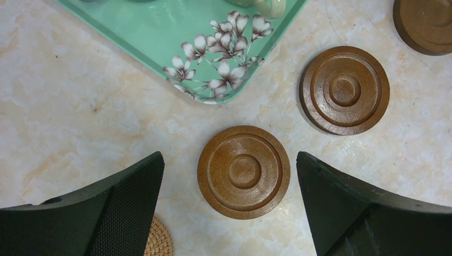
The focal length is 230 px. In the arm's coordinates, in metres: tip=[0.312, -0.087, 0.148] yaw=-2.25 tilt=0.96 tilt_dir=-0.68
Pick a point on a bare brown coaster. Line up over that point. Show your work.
Bare brown coaster: at (422, 17)
Going straight down, the gripper lands at: (229, 153)
Gap right in the image: about 0.244 m
Gap up in the image: about 0.171 m
Image right, in the arm's axes = (cos(yaw), sin(yaw)) = (cos(-2.25), sin(-2.25)) = (-0.628, -0.778)
Image up, in the arm's axes = (-sin(yaw), cos(yaw)) = (0.778, -0.628)
Move = gap right * image right + gap up * image up = 0.244 * (-0.628, -0.778) + 0.171 * (0.778, -0.628) = (-0.020, -0.297) m
Goal = tip + move = (0.312, -0.087) + (-0.020, -0.297) = (0.292, -0.384) m
Distance to move = sqrt((-0.020)^2 + (-0.297)^2) = 0.298 m
Lined up before moving (within 0.02 m)? 0.298 >= 0.02, so no
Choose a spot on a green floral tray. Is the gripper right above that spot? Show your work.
Green floral tray: at (203, 41)
Going straight down, the gripper lands at: (229, 153)
Gap right in the image: about -0.032 m
Gap up in the image: about 0.136 m
Image right, in the arm's axes = (cos(yaw), sin(yaw)) = (cos(-2.25), sin(-2.25)) = (-0.628, -0.778)
Image up, in the arm's axes = (-sin(yaw), cos(yaw)) = (0.778, -0.628)
Move = gap right * image right + gap up * image up = -0.032 * (-0.628, -0.778) + 0.136 * (0.778, -0.628) = (0.126, -0.061) m
Goal = tip + move = (0.312, -0.087) + (0.126, -0.061) = (0.438, -0.148) m
Distance to move = sqrt(0.126^2 + (-0.061)^2) = 0.140 m
Lined up (within 0.02 m)? 0.140 >= 0.02, so no
